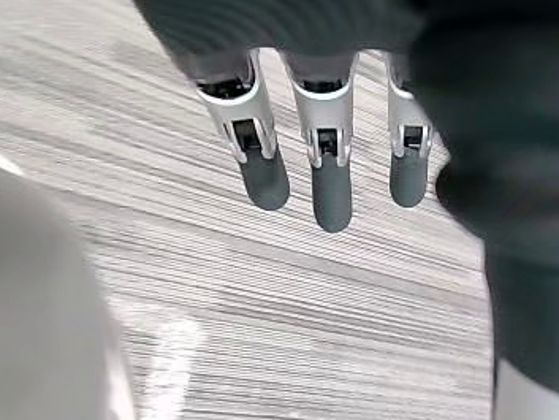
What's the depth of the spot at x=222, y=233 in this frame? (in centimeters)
61.3 cm
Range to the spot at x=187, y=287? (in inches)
23.0 in
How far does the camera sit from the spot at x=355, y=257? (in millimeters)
671 mm
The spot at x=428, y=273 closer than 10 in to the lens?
Nope
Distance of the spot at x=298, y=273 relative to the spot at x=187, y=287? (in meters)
0.142 m
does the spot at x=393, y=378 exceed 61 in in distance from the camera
Nope
